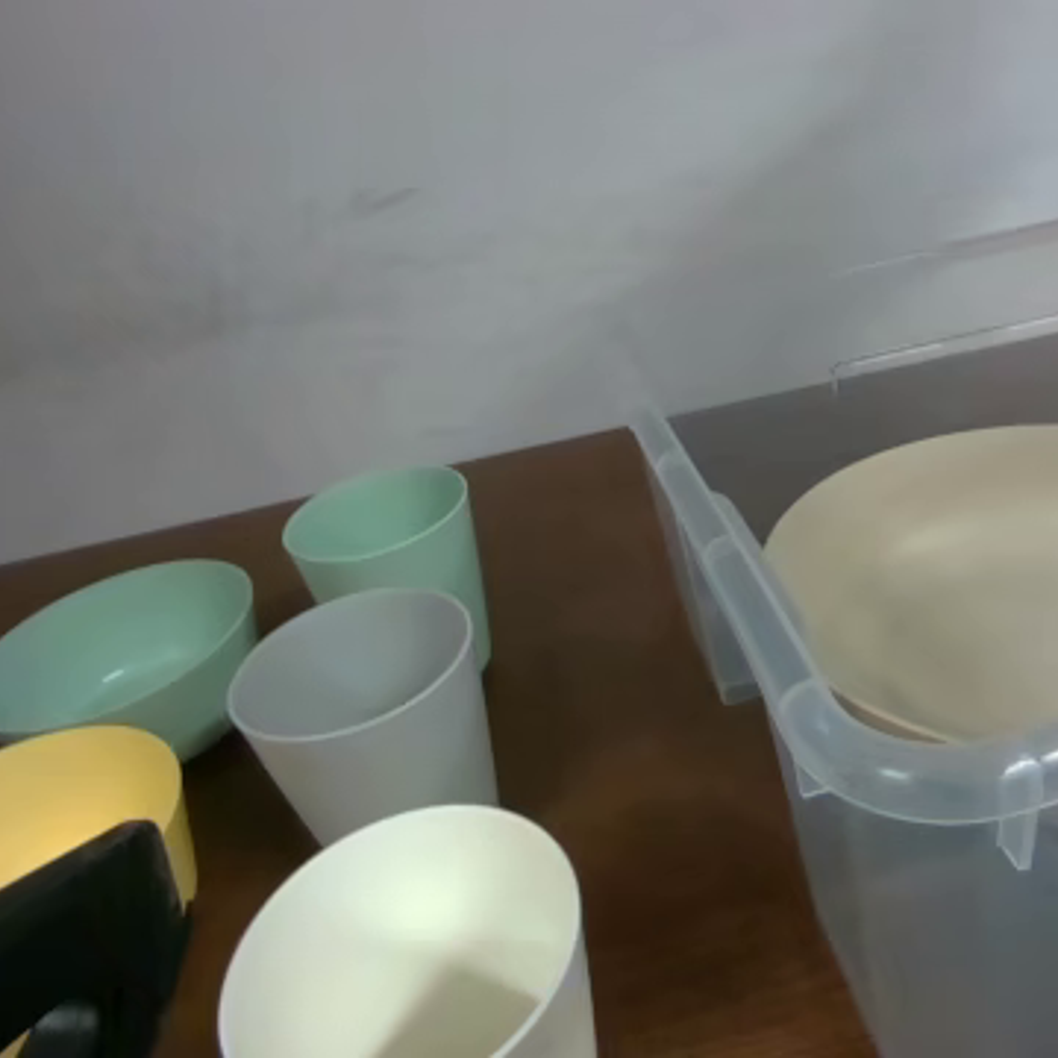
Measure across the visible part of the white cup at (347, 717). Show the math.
Real size ≈ 6.9 cm
Edges: (252, 741), (480, 685)
Apparent size = √((480 - 252)² + (741 - 685)²) = 235 px
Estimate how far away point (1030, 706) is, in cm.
33.2
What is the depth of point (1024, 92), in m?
0.58
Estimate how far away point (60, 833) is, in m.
0.34
